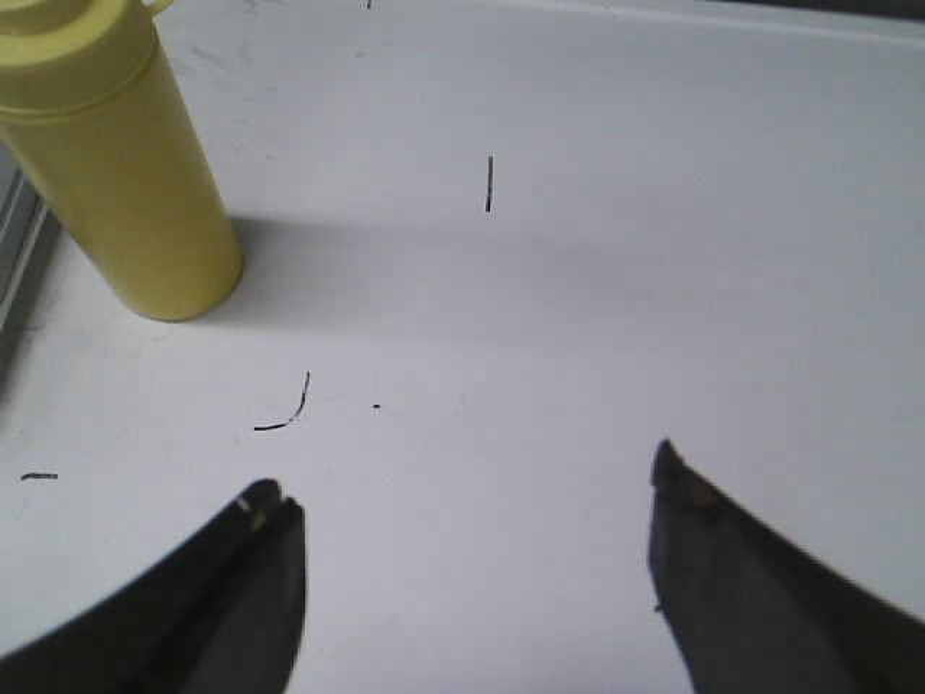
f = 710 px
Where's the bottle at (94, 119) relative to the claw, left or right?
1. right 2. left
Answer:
2.
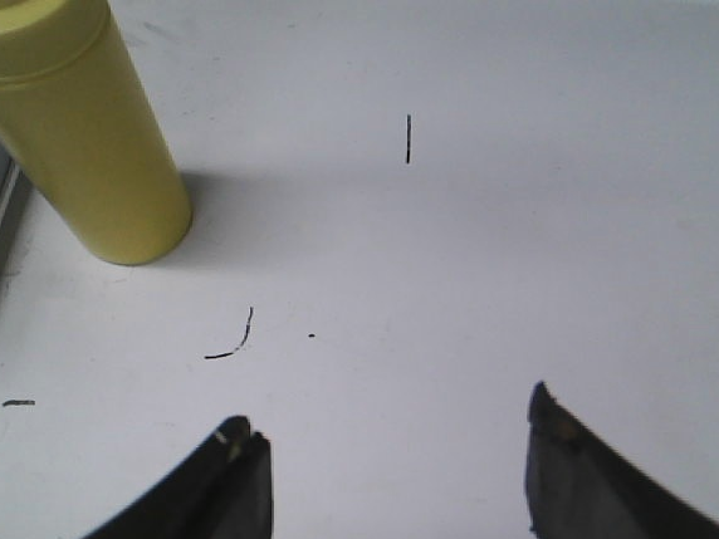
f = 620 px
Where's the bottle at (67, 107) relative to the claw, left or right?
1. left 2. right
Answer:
1.
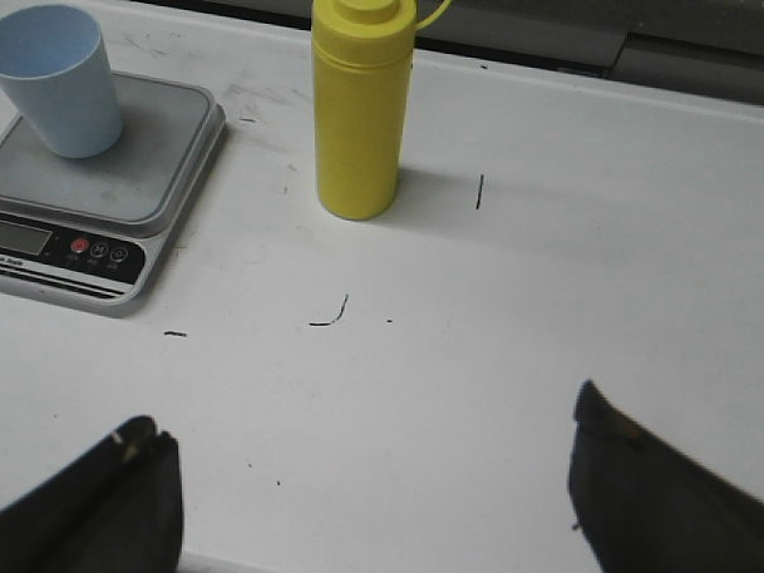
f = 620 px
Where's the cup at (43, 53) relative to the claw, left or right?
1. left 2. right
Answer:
1.
